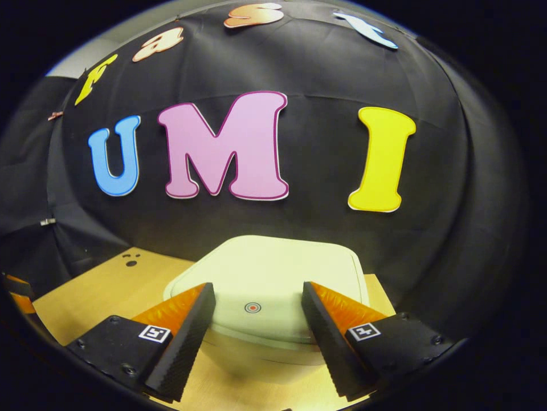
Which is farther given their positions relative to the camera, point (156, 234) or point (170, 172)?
point (156, 234)

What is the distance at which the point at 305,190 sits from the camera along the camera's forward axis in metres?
0.43

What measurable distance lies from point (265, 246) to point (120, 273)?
26.50 inches

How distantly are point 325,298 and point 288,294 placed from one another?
2.00 inches

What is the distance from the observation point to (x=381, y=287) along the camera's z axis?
1.574 feet

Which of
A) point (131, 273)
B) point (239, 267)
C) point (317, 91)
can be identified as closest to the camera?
point (239, 267)

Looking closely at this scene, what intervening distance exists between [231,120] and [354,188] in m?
0.35

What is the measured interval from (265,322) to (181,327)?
0.08 meters

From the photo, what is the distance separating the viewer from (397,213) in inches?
16.45

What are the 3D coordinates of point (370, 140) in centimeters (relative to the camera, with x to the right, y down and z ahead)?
(22.8, -17.2, 35.4)

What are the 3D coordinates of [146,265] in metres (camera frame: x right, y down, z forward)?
(-0.529, 0.282, 0.585)

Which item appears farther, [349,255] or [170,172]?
[170,172]

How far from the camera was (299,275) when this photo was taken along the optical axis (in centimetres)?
19.2

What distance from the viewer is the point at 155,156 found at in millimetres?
438

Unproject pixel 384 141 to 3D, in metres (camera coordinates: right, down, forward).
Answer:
(0.267, -0.171, 0.346)

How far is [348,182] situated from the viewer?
0.41 m

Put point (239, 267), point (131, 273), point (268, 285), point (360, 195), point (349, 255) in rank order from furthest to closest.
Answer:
point (131, 273) > point (360, 195) > point (349, 255) > point (239, 267) > point (268, 285)

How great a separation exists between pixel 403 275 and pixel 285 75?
81.2 centimetres

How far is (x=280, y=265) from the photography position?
0.22 meters

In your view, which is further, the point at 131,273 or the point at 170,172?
the point at 131,273

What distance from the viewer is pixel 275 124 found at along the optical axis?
0.38 m

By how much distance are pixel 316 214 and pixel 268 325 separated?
1.212ft

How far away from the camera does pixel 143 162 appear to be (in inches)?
17.51
